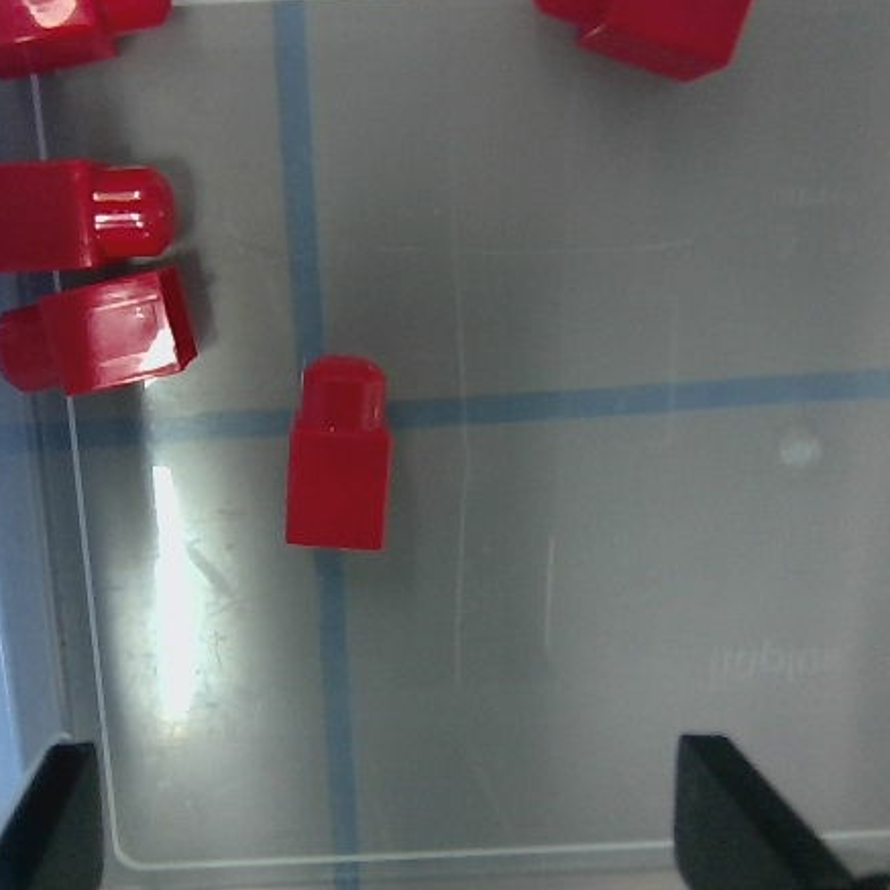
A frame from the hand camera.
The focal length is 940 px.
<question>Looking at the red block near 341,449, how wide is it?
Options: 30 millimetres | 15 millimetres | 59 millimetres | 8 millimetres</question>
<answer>30 millimetres</answer>
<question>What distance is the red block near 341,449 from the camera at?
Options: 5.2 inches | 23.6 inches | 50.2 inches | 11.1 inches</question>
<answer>11.1 inches</answer>
